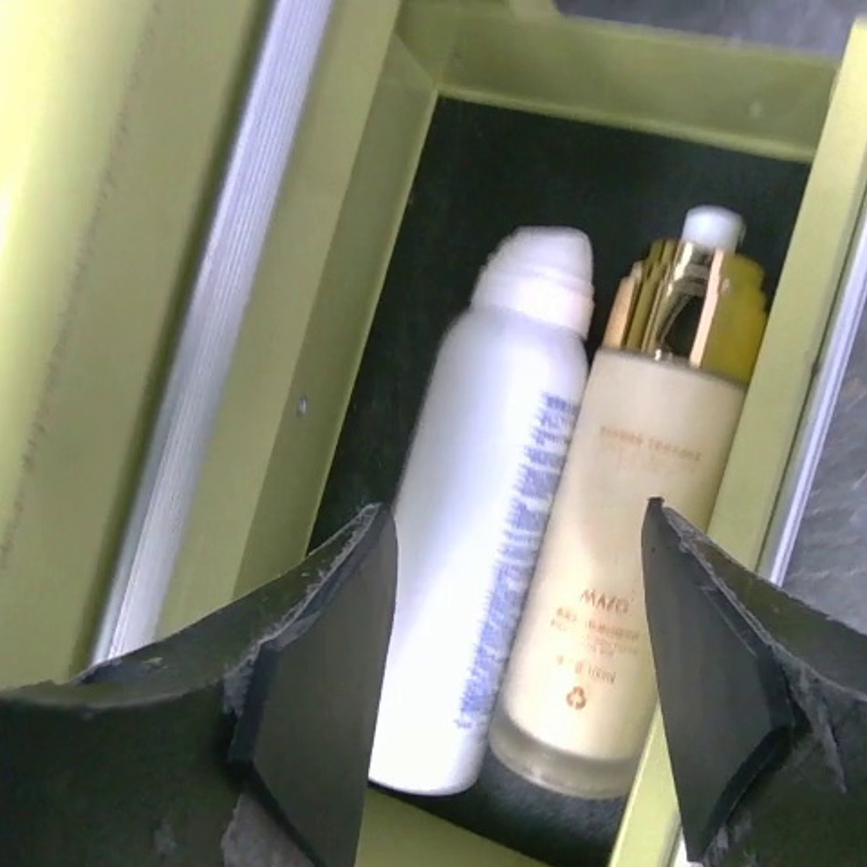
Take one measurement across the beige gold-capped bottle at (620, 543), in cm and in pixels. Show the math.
Real size ≈ 15.5 cm
Endpoints: (550, 788), (718, 208)
Size in pixels = √((718 − 550)² + (788 − 208)²) = 604 px
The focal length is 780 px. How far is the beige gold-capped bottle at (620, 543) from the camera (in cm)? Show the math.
Distance = focal length × real size ÷ size in pixels = 780 × 15.5 ÷ 604 = 20.0 cm
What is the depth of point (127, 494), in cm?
13.7
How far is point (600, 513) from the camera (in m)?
0.20
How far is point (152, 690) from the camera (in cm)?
6.4
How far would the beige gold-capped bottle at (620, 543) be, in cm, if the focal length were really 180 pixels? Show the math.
Distance = focal length × real size ÷ size in pixels = 180 × 15.5 ÷ 604 = 4.6 cm
